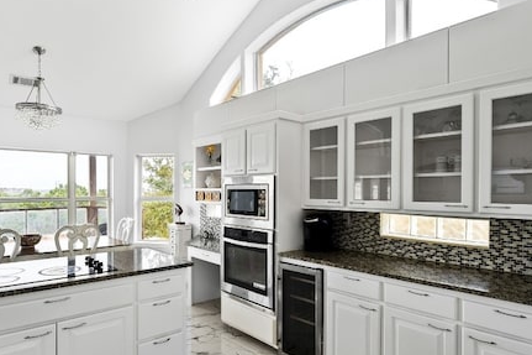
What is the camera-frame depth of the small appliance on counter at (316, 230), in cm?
328.3
